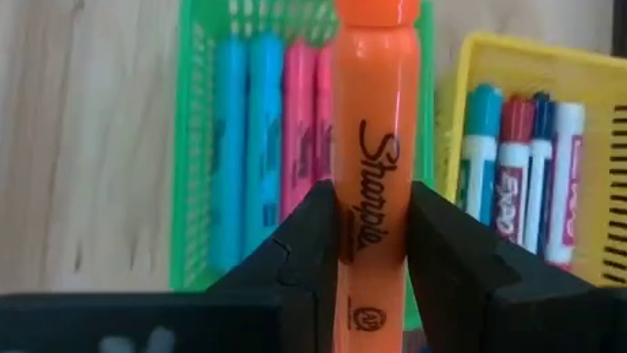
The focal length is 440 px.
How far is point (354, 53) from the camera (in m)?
0.08
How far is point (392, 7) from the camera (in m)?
0.08
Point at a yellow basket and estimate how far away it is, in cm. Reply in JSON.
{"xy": [618, 85], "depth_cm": 23.5}
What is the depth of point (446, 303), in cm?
7.5
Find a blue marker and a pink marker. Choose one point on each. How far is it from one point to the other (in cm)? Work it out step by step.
Blue marker: at (267, 45), depth: about 22.7 cm
Pink marker: at (297, 172), depth: about 22.9 cm
Offset across the image: about 6.7 cm
Depth offset = 22.9 - 22.7 = 0.2 cm
Distance = sqrt(offset across the image^2 + depth offset^2) = sqrt(6.7^2 + 0.2^2) = 6.7 cm
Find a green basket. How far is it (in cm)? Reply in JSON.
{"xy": [237, 4], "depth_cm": 20.8}
